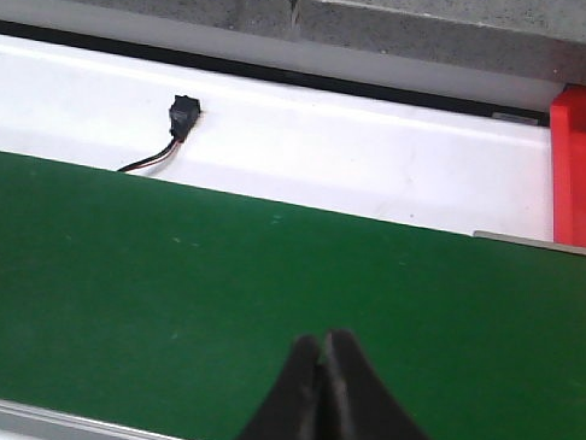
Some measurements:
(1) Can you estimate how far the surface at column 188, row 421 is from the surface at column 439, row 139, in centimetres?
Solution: 30.6 cm
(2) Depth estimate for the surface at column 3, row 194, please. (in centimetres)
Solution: 36.8 cm
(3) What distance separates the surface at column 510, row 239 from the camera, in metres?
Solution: 0.348 m
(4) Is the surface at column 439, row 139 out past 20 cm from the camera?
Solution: Yep
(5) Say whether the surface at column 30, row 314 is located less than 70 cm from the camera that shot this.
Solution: Yep
